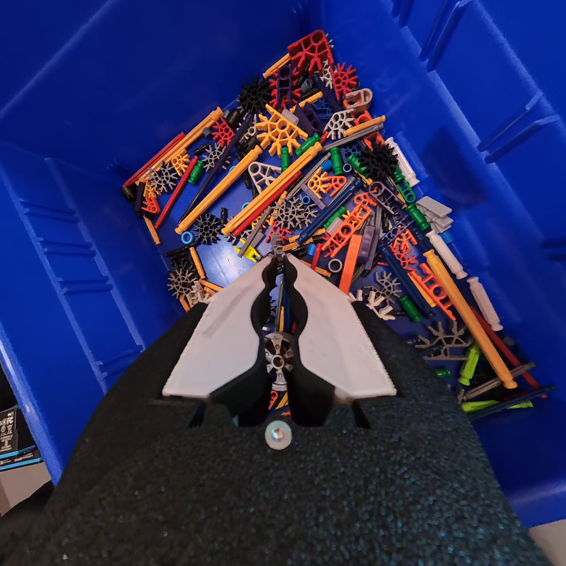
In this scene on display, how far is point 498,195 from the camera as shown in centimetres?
10.1

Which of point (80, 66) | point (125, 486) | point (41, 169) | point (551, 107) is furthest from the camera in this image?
point (41, 169)

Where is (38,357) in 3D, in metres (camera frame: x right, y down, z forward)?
(-0.102, 0.031, 0.100)

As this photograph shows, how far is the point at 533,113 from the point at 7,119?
0.23 m

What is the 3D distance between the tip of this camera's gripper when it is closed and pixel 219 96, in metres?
0.12

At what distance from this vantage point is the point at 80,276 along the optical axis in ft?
0.42

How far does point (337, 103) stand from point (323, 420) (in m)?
0.17

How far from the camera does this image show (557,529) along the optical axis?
5.58 inches

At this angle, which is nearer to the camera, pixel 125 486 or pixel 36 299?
pixel 125 486

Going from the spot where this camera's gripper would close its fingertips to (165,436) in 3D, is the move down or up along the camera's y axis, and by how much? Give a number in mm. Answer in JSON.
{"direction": "down", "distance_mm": 50}

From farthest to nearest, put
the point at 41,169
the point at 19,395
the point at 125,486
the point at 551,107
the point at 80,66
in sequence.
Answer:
the point at 41,169, the point at 80,66, the point at 19,395, the point at 551,107, the point at 125,486

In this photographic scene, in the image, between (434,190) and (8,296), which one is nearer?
(8,296)

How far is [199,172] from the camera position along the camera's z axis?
0.577 feet

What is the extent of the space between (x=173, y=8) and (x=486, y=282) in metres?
0.21

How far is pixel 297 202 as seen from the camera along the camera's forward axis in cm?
16.2

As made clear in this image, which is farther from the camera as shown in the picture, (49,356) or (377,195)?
(377,195)

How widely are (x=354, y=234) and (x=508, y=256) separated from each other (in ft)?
0.25

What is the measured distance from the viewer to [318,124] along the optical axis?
0.15 metres

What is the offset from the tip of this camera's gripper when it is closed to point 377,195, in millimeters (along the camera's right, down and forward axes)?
(57, -38, -8)

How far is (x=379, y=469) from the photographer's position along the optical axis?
46mm

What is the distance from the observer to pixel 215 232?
0.18 metres

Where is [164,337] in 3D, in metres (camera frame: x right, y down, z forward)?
(-0.040, 0.018, 0.080)

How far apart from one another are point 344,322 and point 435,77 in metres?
0.11

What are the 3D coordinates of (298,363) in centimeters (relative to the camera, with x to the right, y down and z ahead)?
(0.5, 2.4, 7.1)

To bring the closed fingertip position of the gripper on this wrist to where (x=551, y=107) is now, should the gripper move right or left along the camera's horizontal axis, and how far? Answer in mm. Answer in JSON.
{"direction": "right", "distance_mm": 81}

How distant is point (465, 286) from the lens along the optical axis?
0.15 metres

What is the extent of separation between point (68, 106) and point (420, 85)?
0.593ft
